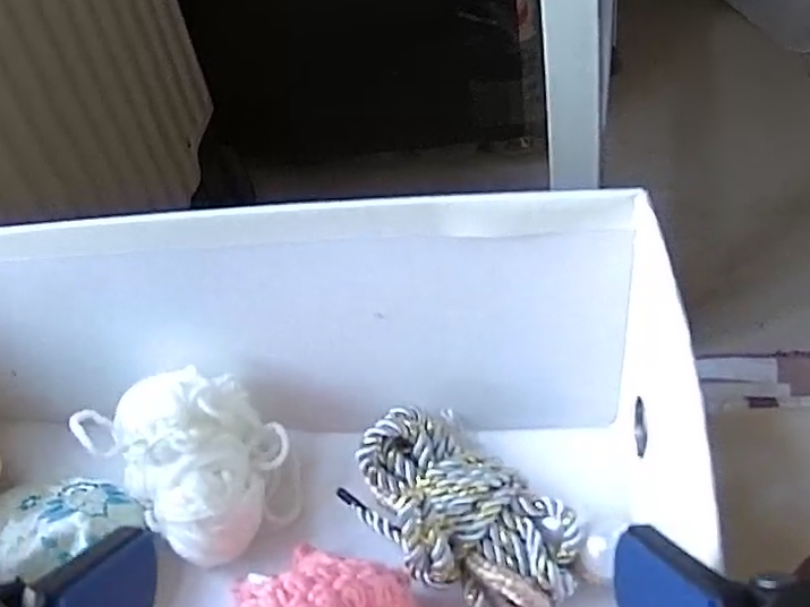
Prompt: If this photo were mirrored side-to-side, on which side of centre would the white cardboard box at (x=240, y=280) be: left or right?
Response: Right.

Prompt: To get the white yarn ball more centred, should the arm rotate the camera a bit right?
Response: No.

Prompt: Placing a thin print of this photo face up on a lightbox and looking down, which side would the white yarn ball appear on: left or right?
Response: Left.

